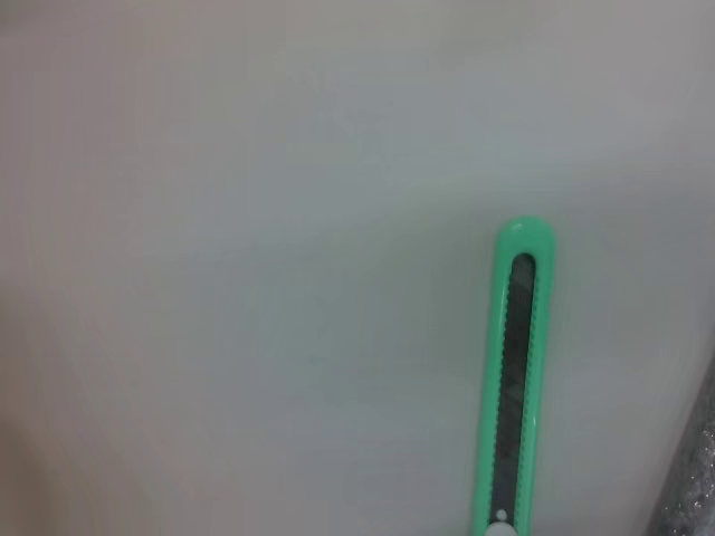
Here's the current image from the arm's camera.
* **estimated 3D distance, the mint-green art knife at 512,380 to the spot at 501,140 (cm):** 7
* **the mint-green art knife at 512,380 z-depth (cm):** 19
* **distance from camera to the spot at 330,476 (cm):** 20
* **the spot at 374,70 z-depth (cm):** 19
* **the spot at 501,140 depth (from camera) (cm):** 19
* **the spot at 181,91 depth estimate (cm):** 20
* **camera depth of the spot at 356,78 (cm):** 19
